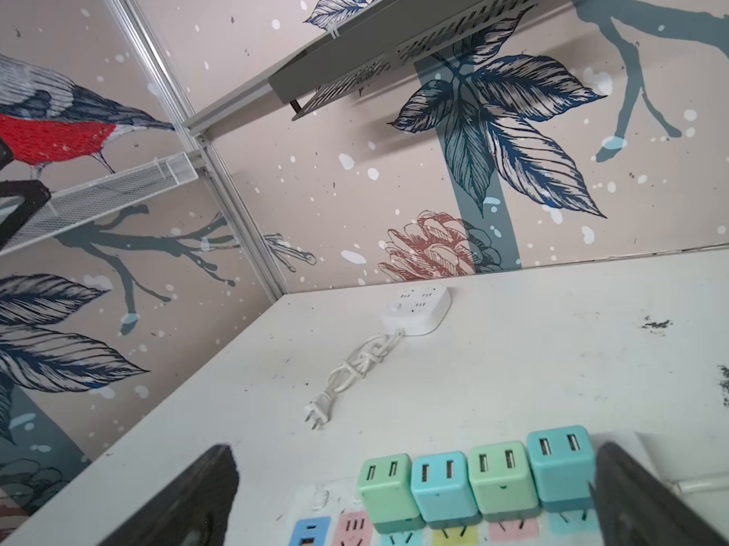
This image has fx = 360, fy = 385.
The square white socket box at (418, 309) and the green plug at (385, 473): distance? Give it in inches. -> 11.4 inches
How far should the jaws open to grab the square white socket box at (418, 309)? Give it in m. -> 0.097 meters
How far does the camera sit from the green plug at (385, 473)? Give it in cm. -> 26.7 centimeters
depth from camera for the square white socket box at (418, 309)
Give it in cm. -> 54.6 centimeters
